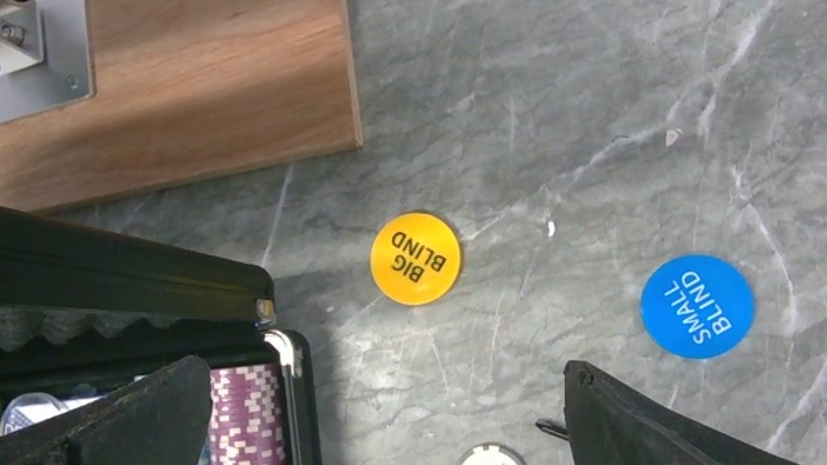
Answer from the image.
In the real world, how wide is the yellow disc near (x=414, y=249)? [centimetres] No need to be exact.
5 cm
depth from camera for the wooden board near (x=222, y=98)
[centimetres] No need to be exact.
Its depth is about 35 cm.
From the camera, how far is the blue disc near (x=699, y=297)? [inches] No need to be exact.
Looks like 11 in.
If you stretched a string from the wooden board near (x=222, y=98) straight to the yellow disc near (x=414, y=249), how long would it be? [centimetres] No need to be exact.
Estimated: 15 cm.
